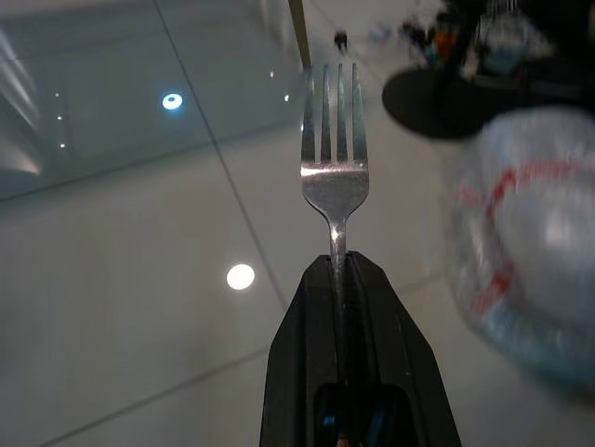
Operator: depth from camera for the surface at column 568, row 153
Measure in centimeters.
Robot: about 59.8 cm
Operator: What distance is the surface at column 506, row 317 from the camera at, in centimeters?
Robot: about 65.9 cm
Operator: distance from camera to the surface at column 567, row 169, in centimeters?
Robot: about 57.4 cm
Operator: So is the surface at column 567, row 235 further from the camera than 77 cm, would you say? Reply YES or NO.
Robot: NO
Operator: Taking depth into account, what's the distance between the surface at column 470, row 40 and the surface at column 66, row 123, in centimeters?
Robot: about 100.8 cm
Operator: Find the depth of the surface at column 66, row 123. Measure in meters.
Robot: about 0.961 m
